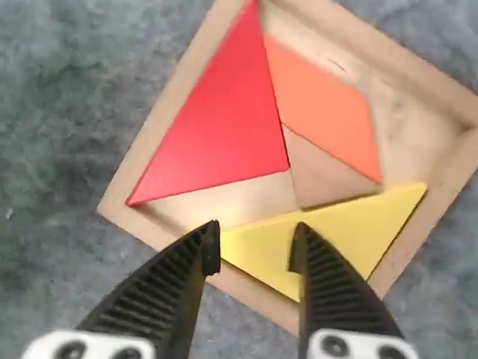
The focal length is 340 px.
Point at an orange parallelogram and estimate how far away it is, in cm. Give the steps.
Location: (321, 112)
Edge pixels: (304, 138), (340, 80)
Size in pixels = √((340 − 304)² + (138 − 80)²) = 68 px
True size ≈ 2.7 cm
Depth = focal length × true size ÷ size in pixels = 340 × 2.7 ÷ 68 = 13.5 cm
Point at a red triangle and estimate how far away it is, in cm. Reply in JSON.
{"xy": [225, 127], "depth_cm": 14.1}
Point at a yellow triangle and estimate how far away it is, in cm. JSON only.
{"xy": [336, 228], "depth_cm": 14.1}
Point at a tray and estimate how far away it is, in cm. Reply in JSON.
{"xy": [178, 105], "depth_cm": 14.2}
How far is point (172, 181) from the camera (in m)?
0.144
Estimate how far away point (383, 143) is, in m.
0.145
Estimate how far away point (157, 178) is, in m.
0.145
